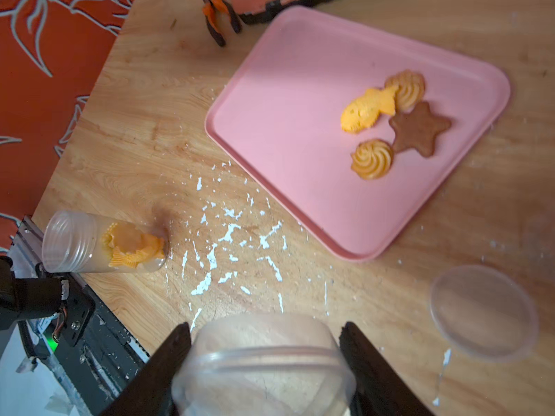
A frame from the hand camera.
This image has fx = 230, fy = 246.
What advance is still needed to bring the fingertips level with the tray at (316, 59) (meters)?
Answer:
0.298 m
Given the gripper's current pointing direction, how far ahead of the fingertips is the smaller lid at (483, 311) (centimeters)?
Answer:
6.8 cm
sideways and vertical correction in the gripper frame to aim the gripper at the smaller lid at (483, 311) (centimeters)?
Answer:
right: 17.1 cm, down: 6.7 cm
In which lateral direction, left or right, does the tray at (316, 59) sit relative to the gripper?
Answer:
right
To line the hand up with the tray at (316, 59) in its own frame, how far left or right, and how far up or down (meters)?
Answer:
right: 0.064 m, up: 0.109 m
